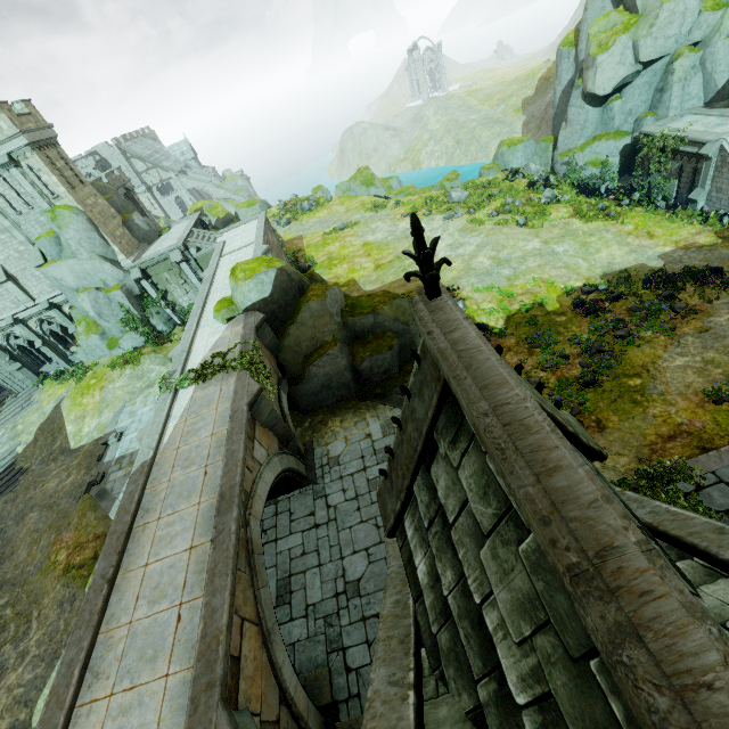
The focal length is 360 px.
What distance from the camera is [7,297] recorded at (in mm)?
28125

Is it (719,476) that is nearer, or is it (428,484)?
(428,484)

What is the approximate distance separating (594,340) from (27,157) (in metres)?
35.5

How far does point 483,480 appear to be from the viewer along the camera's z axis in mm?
3143

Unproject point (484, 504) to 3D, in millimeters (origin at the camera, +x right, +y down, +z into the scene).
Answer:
(1029, 1195, 3121)

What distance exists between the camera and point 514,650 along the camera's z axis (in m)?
2.73

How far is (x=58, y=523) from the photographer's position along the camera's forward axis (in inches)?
806

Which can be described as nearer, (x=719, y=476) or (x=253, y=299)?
(x=719, y=476)

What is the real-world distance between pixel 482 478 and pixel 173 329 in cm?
3270

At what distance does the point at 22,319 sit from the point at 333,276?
25038mm

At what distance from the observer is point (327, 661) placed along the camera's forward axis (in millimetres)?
10781

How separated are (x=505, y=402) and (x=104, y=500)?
2311 cm

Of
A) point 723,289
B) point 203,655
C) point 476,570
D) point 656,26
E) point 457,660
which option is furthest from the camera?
point 656,26

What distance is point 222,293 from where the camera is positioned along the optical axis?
21484mm

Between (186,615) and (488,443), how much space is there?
29.2 feet

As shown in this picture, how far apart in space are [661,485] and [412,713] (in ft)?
37.1

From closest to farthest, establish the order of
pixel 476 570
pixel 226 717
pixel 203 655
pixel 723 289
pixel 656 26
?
pixel 476 570, pixel 226 717, pixel 203 655, pixel 723 289, pixel 656 26

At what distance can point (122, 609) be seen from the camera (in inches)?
346

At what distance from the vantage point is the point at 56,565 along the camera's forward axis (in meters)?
18.4

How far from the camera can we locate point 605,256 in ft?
70.8

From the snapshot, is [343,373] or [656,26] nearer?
[343,373]

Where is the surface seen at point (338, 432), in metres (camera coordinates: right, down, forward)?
(-1.20, 3.18, 17.09)

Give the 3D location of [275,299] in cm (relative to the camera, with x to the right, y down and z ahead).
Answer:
(-437, -320, 1780)
